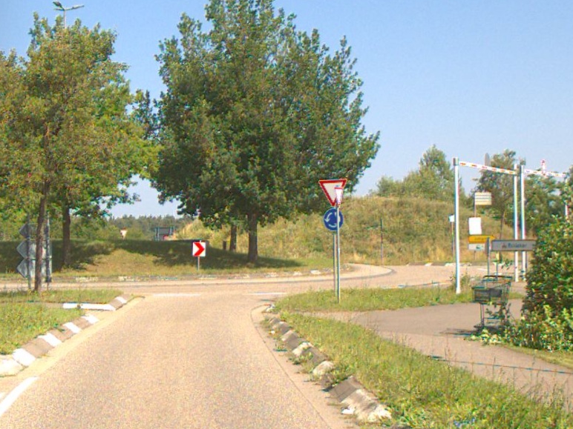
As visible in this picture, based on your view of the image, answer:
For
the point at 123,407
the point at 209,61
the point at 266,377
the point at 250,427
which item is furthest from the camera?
the point at 209,61

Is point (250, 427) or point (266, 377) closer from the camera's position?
point (250, 427)

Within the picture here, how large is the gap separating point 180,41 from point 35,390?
38.1 meters

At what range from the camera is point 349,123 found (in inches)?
1928

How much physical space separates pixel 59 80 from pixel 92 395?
17.6 meters

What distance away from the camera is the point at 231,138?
1895 inches

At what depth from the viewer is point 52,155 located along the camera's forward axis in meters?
29.3

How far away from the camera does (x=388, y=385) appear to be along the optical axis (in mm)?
12103

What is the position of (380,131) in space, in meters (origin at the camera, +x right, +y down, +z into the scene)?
(3.82, -3.26, 50.39)

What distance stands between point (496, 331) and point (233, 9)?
3015cm

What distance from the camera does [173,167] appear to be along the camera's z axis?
4809 centimetres

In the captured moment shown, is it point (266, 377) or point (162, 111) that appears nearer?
point (266, 377)

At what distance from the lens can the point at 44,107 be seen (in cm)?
2796

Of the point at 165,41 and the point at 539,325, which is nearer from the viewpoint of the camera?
the point at 539,325

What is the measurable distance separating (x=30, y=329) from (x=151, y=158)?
89.2ft

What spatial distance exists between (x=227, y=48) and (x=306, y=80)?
3.44 metres

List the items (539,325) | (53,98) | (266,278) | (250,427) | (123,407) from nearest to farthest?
(250,427) → (123,407) → (539,325) → (53,98) → (266,278)

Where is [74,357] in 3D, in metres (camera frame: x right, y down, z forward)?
(-2.94, 1.90, 16.42)

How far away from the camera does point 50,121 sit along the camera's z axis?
1174 inches

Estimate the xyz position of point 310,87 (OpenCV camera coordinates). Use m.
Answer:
(0.92, -4.80, 48.12)

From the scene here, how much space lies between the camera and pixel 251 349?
18.3 metres

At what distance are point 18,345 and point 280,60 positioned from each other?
106 ft

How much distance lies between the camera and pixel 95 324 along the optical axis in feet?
78.6
